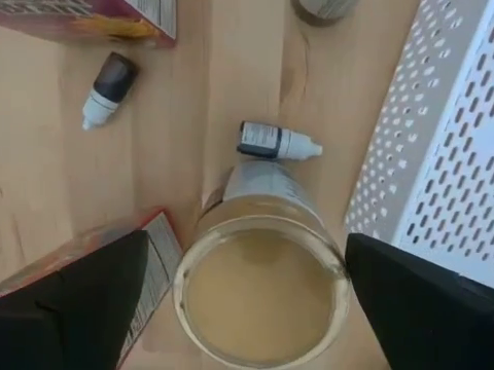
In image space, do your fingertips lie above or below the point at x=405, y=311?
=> above
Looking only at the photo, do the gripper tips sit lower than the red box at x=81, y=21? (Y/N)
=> Y
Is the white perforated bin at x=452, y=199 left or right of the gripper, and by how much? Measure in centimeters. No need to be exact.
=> right 13 centimeters
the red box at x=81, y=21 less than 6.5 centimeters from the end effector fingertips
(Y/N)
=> N
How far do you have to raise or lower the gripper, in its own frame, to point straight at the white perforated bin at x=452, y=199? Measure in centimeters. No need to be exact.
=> down 2 centimeters
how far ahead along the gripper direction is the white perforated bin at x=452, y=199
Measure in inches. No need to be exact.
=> 4 inches
